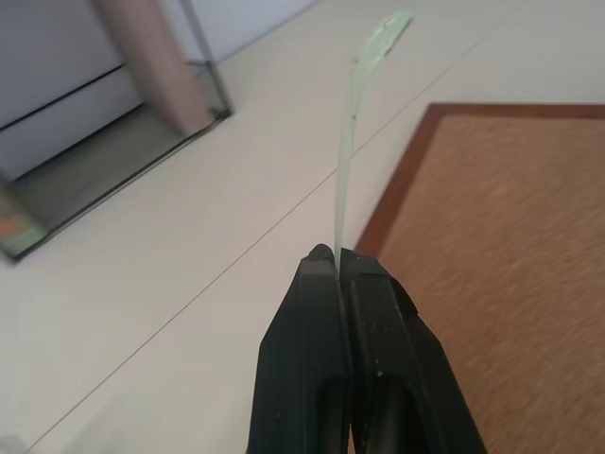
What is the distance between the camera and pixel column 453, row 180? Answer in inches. About 11.1 inches from the camera.
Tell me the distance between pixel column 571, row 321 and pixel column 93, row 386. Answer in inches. Best guess: 11.5 inches.
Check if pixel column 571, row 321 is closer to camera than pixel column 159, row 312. yep
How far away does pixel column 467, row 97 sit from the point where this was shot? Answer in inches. Its depth is about 15.0 inches.
